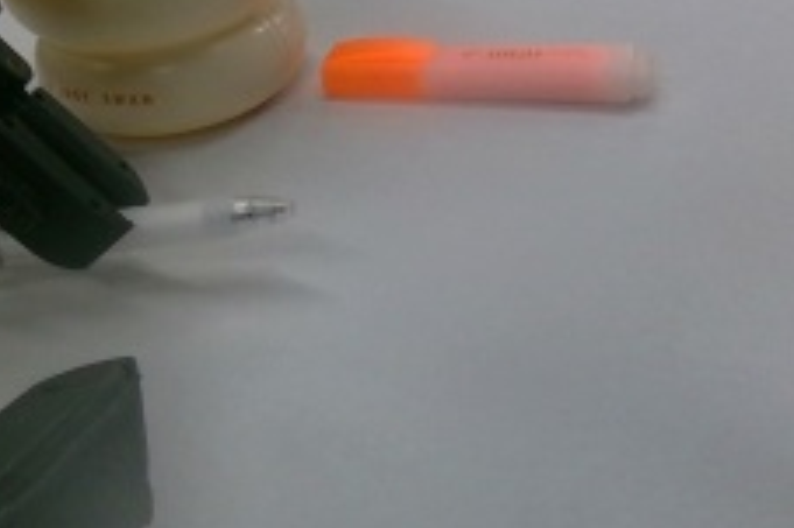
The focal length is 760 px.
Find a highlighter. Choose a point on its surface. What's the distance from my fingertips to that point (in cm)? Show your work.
Where the fingertips would meet: at (475, 382), depth ≈ 11.2 cm
Highlighter: at (376, 68), depth ≈ 27.9 cm
Forward = object depth − fingertip depth = 27.9 − 11.2 = 16.7 cm
Right of the fingertips ≈ -2.3 cm
Down from the fingertips ≈ -10.6 cm
Distance = √(forward² + right² + down²) = √(16.7² + (-2.3)² + (-10.6)²) = 19.9 cm
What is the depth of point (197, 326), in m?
0.20
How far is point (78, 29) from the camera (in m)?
0.24
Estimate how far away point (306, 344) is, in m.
0.20
